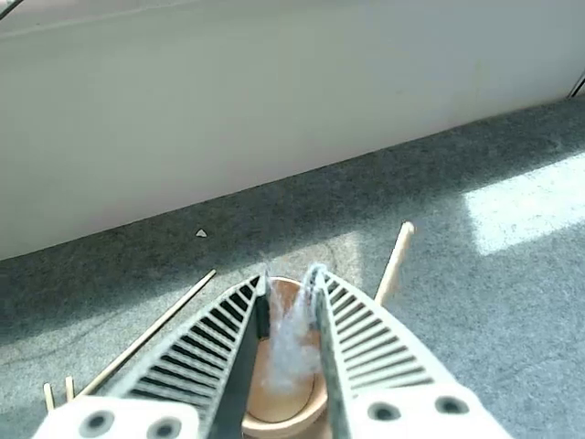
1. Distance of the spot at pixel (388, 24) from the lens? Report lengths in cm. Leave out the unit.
39
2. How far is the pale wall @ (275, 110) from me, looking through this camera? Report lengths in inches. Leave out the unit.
17
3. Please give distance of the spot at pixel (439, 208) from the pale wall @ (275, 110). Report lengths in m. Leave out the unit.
0.22
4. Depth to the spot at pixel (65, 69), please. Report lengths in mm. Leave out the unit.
310
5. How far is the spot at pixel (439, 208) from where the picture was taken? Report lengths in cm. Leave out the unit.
48
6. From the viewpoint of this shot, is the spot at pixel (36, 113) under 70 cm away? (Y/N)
Y
